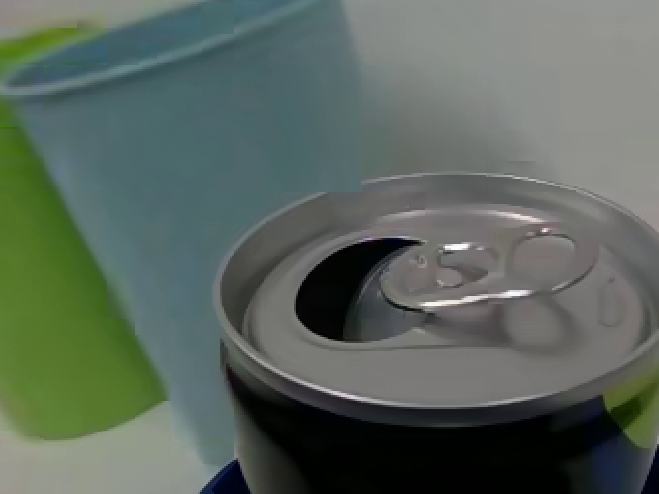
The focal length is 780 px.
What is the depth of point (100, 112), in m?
0.308
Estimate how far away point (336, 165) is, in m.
0.353
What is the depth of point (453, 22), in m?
0.482
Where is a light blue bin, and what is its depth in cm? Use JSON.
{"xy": [159, 149], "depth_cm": 31.6}
